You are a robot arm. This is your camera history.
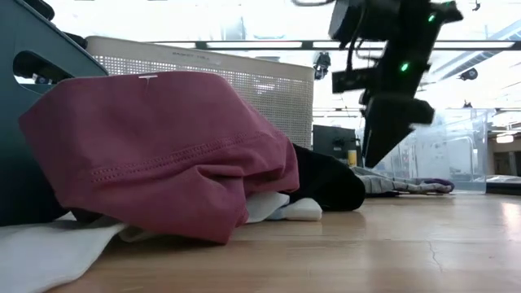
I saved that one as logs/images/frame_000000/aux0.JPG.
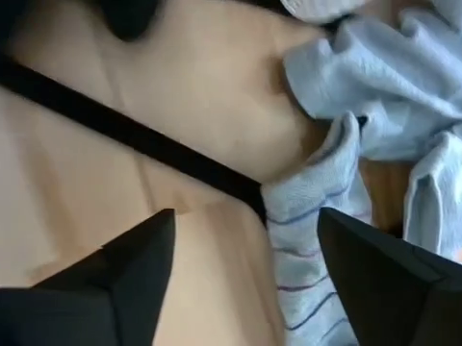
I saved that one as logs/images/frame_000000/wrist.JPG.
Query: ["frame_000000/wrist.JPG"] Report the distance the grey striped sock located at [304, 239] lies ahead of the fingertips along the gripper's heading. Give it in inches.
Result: 1.6 inches
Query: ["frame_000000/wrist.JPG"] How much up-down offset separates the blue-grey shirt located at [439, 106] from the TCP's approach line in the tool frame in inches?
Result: 1.2 inches up
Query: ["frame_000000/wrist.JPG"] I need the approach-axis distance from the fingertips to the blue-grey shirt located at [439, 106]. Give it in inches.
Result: 3.1 inches
